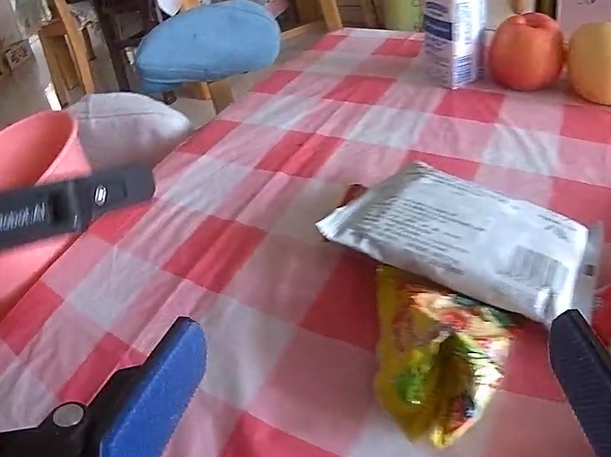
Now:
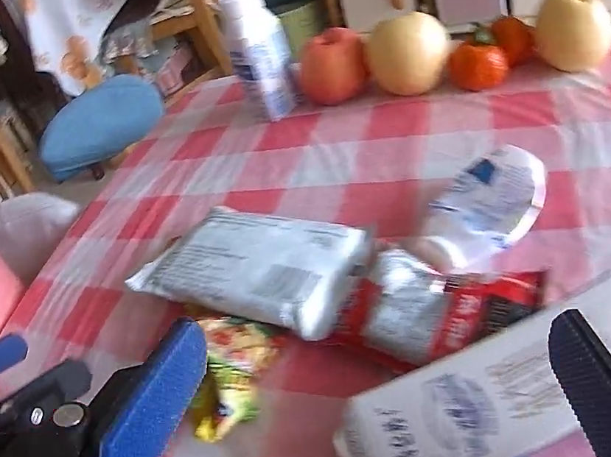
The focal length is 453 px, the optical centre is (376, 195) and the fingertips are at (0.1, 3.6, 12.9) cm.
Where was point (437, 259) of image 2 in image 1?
out of view
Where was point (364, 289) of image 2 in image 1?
out of view
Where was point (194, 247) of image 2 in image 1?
[411, 203]
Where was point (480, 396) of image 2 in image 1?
out of view
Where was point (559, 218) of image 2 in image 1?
out of view
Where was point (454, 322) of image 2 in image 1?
out of view
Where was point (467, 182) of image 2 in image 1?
out of view
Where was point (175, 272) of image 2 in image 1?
[392, 228]
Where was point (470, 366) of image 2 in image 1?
out of view
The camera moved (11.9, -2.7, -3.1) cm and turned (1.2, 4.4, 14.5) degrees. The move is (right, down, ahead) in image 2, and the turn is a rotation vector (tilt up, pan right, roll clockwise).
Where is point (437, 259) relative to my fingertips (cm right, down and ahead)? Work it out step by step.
In image 1: out of view, so can't triangulate
Estimated depth ≈ 24.7 cm
Right of the camera = (x − centre x) × depth ÷ focal length = (437 − 376) × 24.7 ÷ 453 = 3.3 cm
Down from the camera = (y − centre y) × depth ÷ focal length = (259 − 195) × 24.7 ÷ 453 = 3.5 cm
From the fingertips = (right, down, depth) − fingertips = (3.3, 3.5, 24.7) − (0.1, 3.6, 12.9) = (3.2, -0.1, 11.8) cm
Between the fingers? no
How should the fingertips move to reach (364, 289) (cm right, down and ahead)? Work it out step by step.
In image 1: out of view, so can't triangulate
Estimated depth ≈ 23.6 cm
Right of the camera = (x − centre x) × depth ÷ focal length = (364 − 376) × 23.6 ÷ 453 = -0.6 cm
Down from the camera = (y − centre y) × depth ÷ focal length = (289 − 195) × 23.6 ÷ 453 = 4.9 cm
From the fingertips = (right, down, depth) − fingertips = (-0.6, 4.9, 23.6) − (0.1, 3.6, 12.9) = (-0.7, 1.3, 10.7) cm
Between the fingers? no
